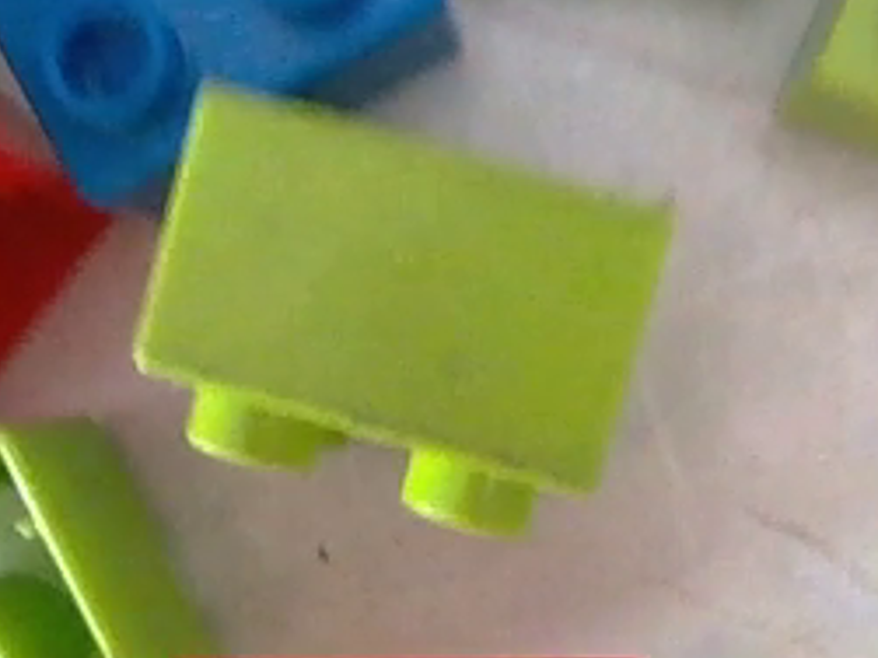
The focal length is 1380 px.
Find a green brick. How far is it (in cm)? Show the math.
Pixel: (355, 285)
Endpoints: (159, 254), (624, 385)
Size in the image = √((624 - 159)² + (385 - 254)²) = 483 px
True size ≈ 3.1 cm
Depth = focal length × true size / size in the image = 1380 × 3.1 / 483 = 8.9 cm
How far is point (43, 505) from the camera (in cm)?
10.0
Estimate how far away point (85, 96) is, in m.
0.100
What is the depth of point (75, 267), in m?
0.119
